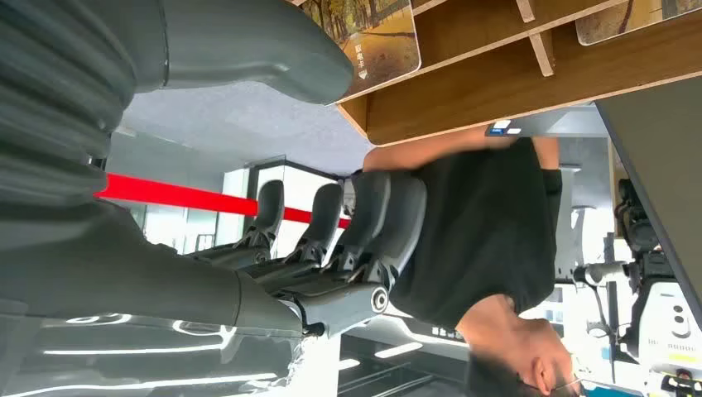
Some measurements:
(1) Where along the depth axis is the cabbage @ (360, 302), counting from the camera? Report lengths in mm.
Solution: I don't see any cabbage in this image.
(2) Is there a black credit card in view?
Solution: No
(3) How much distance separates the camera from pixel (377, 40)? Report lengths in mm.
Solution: Its depth is about 137 millimetres.
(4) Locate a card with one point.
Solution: (368, 37)
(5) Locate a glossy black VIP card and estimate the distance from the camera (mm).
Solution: I don't see a glossy black VIP card.
